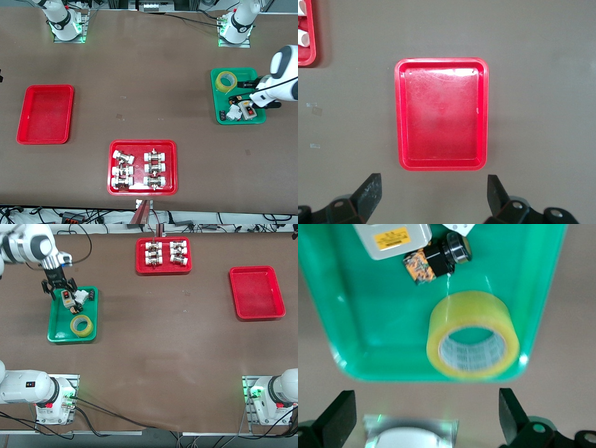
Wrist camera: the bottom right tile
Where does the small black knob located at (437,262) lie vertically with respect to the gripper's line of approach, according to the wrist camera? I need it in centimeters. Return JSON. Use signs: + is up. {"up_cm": 9.5}
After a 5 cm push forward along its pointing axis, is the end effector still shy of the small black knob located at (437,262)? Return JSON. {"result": true}
